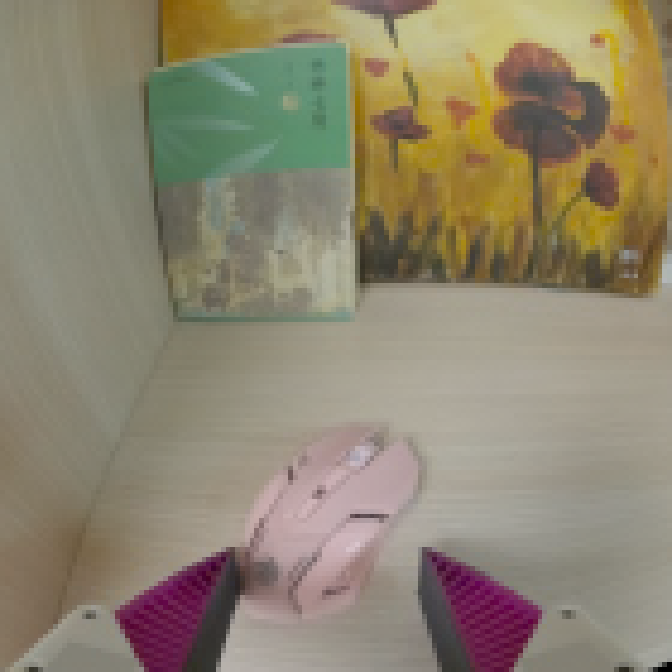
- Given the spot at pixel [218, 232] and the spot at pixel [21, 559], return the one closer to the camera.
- the spot at pixel [21, 559]
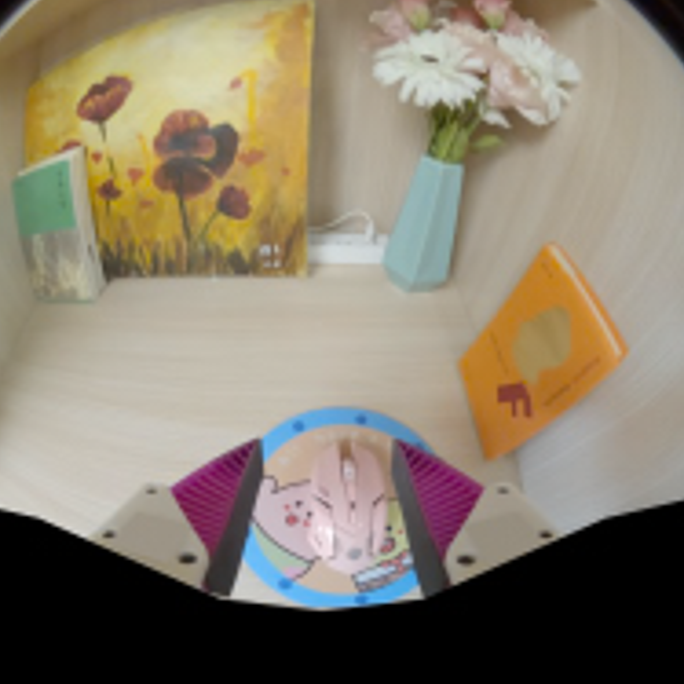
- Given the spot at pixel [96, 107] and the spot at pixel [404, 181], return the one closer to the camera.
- the spot at pixel [96, 107]
